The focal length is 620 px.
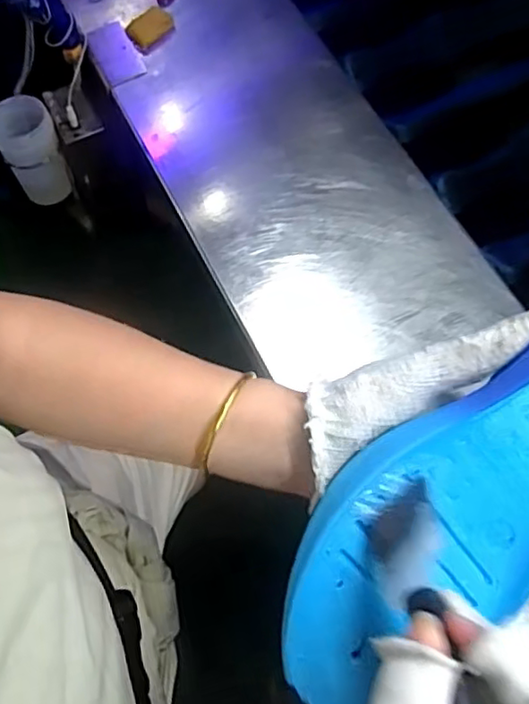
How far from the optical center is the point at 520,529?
0.32 metres

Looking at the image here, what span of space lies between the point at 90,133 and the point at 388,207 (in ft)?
1.17

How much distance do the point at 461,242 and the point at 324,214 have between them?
0.13 m

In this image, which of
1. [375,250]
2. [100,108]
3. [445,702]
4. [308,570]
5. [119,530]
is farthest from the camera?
[100,108]

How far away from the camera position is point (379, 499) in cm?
31.3

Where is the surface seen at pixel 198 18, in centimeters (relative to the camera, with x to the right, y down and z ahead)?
(-7.8, -39.2, 69.7)

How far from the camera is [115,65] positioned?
2.172 ft

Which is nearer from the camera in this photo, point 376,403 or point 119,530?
point 376,403

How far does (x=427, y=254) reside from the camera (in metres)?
0.60

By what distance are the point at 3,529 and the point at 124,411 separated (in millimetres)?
110

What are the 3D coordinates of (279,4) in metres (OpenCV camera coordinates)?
(0.018, -0.411, 0.710)

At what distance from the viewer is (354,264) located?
60.0 cm

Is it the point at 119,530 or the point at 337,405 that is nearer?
the point at 337,405

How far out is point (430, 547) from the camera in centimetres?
29.9

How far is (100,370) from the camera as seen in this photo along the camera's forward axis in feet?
1.07

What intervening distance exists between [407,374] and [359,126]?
1.360ft

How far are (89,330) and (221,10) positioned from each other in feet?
1.76

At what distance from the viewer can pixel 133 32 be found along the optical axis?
2.180ft

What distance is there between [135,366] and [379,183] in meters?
0.39

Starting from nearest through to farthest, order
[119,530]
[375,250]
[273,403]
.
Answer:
[273,403], [119,530], [375,250]

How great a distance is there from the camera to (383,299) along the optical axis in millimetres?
586

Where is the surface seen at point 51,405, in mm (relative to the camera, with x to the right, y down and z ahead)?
(-117, 29, 334)

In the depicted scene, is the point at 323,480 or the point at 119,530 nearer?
the point at 323,480
